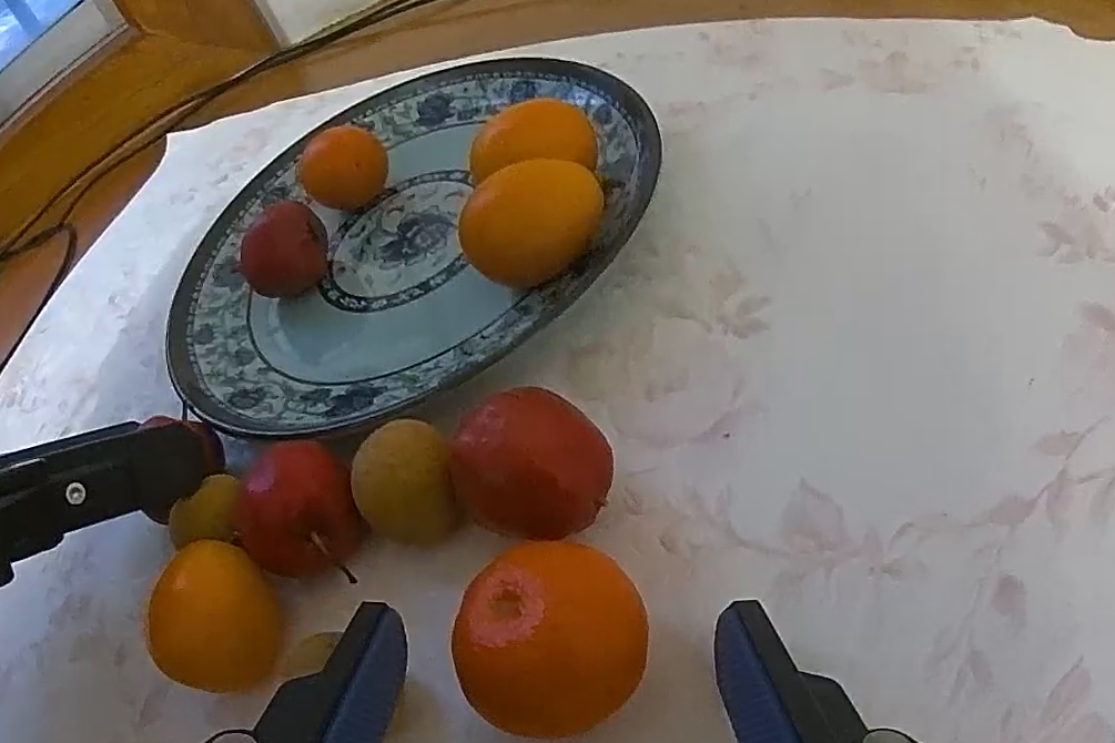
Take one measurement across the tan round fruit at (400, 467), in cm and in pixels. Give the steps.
Physical span ~ 2.8 cm
Edge pixels: (393, 421), (412, 545)
Span in pixels = sqrt((412 - 393)**2 + (545 - 421)**2) = 125 px
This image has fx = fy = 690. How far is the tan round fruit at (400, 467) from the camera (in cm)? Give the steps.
Depth = focal length * physical span / span in pixels = 690 * 2.8 / 125 = 15.5 cm
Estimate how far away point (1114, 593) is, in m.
0.101
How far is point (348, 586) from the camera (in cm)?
15.7
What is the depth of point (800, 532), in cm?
13.3
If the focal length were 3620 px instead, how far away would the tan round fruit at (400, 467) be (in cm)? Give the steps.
Depth = focal length * physical span / span in pixels = 3620 * 2.8 / 125 = 81.1 cm
